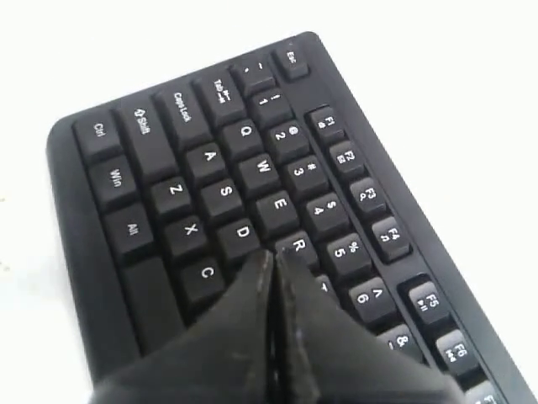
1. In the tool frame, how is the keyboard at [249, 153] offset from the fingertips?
left by 0.9 cm, up by 2.3 cm and forward by 7.5 cm
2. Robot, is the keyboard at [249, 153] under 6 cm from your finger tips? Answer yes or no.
no
